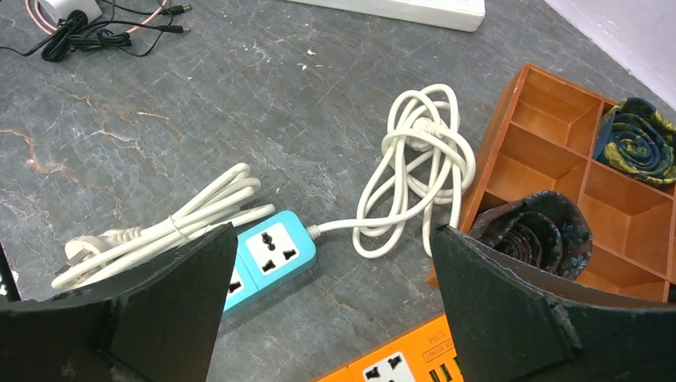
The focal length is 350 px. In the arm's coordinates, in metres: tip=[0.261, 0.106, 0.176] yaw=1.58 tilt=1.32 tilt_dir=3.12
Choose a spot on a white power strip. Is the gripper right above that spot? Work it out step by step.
White power strip: pixel (458, 15)
Where the gripper would land: (312, 290)
Gap right in the picture ~ 0.171 m
Gap up in the picture ~ 0.330 m
Picture right, in the arm's axes = (cos(yaw), sin(yaw)) = (cos(1.58), sin(1.58)) = (-0.009, 1.000)
Picture up, in the arm's axes = (-sin(yaw), cos(yaw)) = (-1.000, -0.009)
Move = gap right * picture right + gap up * picture up = 0.171 * (-0.009, 1.000) + 0.330 * (-1.000, -0.009) = (-0.332, 0.168) m
New position = tip + move = (0.261, 0.106) + (-0.332, 0.168) = (-0.071, 0.274) m
Distance to move = sqrt((-0.332)**2 + 0.168**2) = 0.372 m
Lined up (within 0.02 m)? 0.372 >= 0.02, so no
